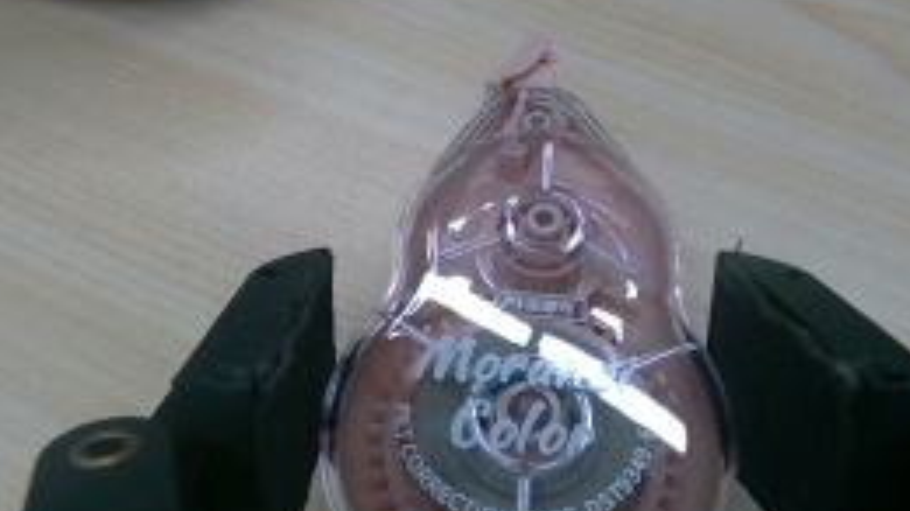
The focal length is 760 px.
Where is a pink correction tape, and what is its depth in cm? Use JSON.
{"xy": [526, 467], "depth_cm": 7.7}
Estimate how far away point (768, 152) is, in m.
0.15
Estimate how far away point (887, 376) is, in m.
0.07
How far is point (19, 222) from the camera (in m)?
0.14
